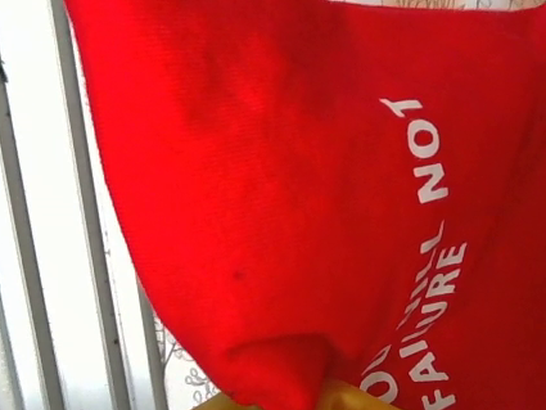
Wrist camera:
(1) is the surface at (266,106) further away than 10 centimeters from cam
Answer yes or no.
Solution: No.
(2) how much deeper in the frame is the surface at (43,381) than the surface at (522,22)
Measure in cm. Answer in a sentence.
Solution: My estimate is 4.6 centimeters.
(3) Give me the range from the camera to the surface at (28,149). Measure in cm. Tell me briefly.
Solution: Approximately 19.6 centimeters.
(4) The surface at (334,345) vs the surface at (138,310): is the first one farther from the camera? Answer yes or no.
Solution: No.
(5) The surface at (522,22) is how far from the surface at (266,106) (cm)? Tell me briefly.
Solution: roughly 13.7 centimeters
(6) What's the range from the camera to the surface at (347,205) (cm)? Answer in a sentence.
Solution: It's about 7.4 centimeters away.
